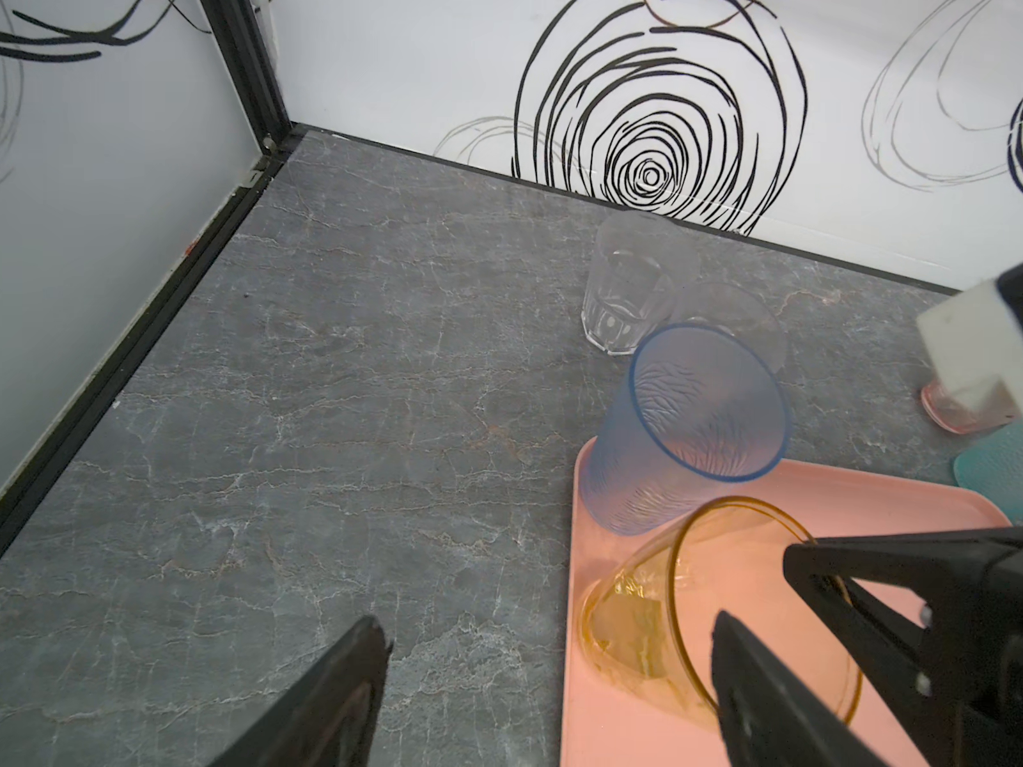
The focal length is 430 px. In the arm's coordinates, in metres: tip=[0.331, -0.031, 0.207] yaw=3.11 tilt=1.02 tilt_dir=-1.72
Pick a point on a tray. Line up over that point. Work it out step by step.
Tray: at (616, 733)
Going straight down, the gripper lands at: (485, 658)
Gap right in the image ≈ 0.079 m
Gap up in the image ≈ -0.037 m
Image right, in the arm's axes = (cos(yaw), sin(yaw)) = (cos(3.11), sin(3.11)) = (-1.000, 0.032)
Image up, in the arm's axes = (-sin(yaw), cos(yaw)) = (-0.032, -1.000)
Move = gap right × image right + gap up × image up = 0.079 × (-1.000, 0.032) + (-0.037) × (-0.032, -1.000) = (-0.078, 0.040) m
Target = tip + move = (0.331, -0.031) + (-0.078, 0.040) = (0.253, 0.009) m
Length of the move = √((-0.078)² + 0.040²) = 0.088 m
Lined up to begin with (within 0.02 m)? 0.088 ≥ 0.02, so no
